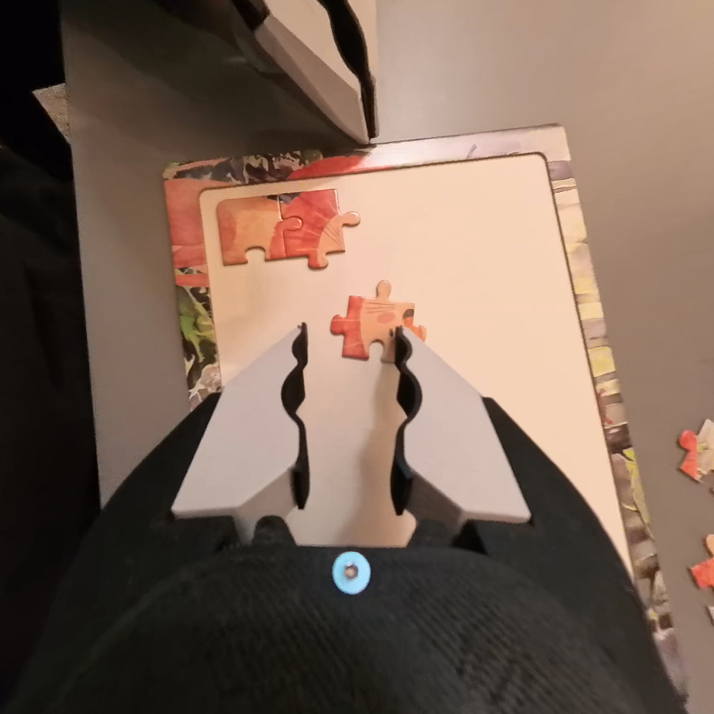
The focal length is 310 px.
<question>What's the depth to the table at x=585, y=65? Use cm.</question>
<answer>18.1 cm or so.</answer>
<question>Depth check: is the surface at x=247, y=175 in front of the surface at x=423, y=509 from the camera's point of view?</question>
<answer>no</answer>
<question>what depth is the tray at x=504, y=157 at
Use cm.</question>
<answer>It's about 17.4 cm away.</answer>
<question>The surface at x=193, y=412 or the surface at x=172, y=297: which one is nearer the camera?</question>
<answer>The surface at x=193, y=412 sits closer.</answer>
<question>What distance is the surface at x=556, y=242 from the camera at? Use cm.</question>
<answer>17.1 cm, roughly.</answer>
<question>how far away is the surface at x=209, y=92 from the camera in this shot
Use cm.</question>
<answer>Roughly 16.5 cm from the viewpoint.</answer>
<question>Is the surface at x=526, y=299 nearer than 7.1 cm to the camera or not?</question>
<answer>no</answer>
